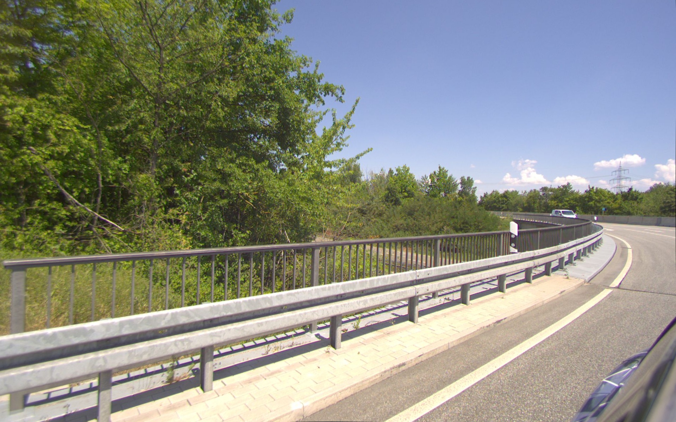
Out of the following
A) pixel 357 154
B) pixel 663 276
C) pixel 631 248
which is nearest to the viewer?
pixel 663 276

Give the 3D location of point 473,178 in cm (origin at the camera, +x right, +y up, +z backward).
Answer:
(2798, 556, -6988)

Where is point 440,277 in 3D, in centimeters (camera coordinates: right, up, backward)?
(1172, -743, -3822)

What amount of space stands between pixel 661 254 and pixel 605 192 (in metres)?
81.1

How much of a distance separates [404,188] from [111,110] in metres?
74.3

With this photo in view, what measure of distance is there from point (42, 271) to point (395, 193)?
76996mm

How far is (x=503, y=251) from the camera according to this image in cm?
721

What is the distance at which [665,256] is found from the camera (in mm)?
12548

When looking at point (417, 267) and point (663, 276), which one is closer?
point (663, 276)

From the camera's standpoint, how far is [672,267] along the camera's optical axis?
10.2 m

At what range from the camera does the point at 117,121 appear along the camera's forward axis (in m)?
8.87

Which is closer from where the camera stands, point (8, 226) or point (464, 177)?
point (8, 226)

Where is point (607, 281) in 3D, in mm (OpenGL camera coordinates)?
(6171, -1623, -7866)

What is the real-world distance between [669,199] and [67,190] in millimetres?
74983

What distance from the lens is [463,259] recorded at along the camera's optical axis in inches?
240

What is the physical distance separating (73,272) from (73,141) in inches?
110

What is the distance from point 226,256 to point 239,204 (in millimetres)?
2705

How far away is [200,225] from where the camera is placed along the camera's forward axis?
26.6 feet

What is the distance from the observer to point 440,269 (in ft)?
124

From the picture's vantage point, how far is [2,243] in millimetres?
5676

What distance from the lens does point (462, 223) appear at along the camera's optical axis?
64.9m

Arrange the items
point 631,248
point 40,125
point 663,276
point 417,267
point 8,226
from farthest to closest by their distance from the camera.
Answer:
point 417,267 > point 631,248 > point 663,276 > point 8,226 > point 40,125

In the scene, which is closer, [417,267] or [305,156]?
[305,156]
